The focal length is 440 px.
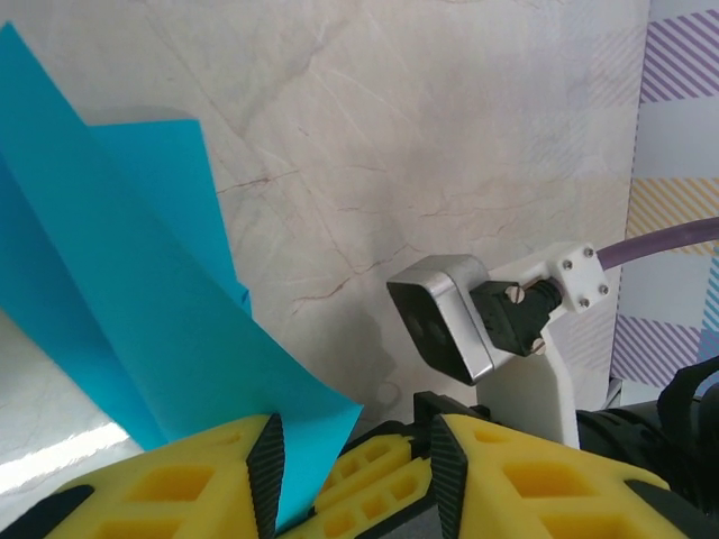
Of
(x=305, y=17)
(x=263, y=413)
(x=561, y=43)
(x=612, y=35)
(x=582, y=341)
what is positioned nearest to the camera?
(x=263, y=413)

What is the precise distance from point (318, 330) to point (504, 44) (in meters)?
0.20

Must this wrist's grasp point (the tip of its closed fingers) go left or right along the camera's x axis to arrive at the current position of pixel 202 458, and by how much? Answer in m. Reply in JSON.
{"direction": "left", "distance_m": 0.025}

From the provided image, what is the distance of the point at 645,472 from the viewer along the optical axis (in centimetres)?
6.3

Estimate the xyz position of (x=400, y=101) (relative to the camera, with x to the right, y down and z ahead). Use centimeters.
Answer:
(2.0, -7.3, 18.9)

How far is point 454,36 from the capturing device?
21.1 cm

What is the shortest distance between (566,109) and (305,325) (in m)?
0.27

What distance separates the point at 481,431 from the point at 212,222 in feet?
0.32

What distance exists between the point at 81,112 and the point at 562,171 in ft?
1.05

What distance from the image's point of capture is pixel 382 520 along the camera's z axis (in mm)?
130

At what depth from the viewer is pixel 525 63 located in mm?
267

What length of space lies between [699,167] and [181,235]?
22.34 inches

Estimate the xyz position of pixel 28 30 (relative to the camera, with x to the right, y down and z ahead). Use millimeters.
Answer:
(-72, -53, 97)

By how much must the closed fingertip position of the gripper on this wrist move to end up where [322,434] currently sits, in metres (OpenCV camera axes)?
(-0.008, 0.002, 0.009)

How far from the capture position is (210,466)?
0.07 m

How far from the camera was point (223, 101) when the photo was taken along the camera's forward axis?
13.1 centimetres

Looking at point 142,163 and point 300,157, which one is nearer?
point 142,163

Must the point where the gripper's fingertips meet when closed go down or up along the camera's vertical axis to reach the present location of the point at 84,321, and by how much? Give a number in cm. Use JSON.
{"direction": "up", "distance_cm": 2.2}

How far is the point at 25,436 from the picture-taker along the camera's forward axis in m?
0.11

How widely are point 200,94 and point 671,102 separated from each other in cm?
55.5

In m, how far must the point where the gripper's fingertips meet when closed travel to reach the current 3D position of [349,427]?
0.01

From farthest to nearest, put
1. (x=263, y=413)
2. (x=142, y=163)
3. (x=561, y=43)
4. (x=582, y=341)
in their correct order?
(x=582, y=341) → (x=561, y=43) → (x=142, y=163) → (x=263, y=413)

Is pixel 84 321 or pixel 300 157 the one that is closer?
pixel 84 321

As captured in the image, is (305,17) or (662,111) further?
(662,111)

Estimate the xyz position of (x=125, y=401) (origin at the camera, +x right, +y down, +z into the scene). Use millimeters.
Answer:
(-62, 36, 120)

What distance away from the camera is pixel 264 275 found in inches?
5.96

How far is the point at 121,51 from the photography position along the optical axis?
0.11 m
